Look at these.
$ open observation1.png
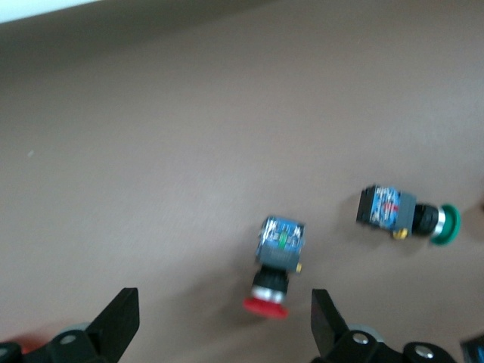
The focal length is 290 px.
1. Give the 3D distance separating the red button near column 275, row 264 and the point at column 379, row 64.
238mm
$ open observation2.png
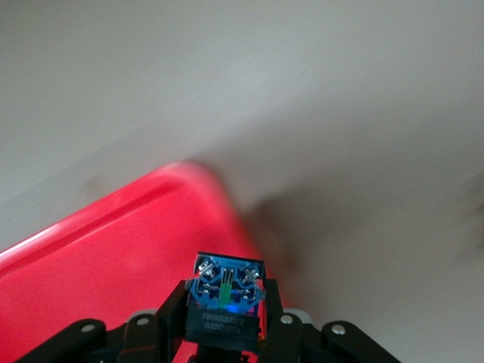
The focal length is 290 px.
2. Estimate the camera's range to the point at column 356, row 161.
265mm
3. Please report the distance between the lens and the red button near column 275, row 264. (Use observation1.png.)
242mm
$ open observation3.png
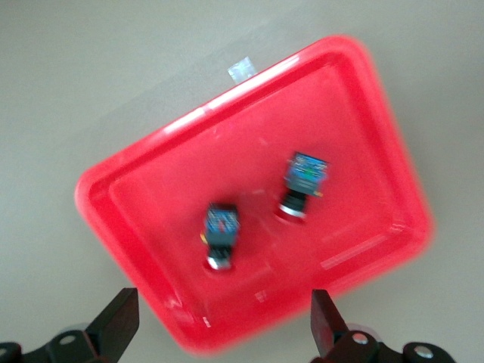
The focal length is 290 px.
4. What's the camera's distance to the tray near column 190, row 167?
328mm
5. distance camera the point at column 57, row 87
302mm
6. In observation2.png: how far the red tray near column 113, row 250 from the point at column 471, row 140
351mm
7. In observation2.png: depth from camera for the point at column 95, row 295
309mm
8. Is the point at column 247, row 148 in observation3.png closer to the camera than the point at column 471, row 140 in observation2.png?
no
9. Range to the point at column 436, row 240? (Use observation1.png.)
266mm
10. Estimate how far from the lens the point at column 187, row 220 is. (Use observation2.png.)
283mm
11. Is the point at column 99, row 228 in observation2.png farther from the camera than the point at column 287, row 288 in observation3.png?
no
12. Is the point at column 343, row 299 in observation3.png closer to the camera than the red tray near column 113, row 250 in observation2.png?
no
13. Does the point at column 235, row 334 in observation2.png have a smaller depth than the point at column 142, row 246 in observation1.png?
yes
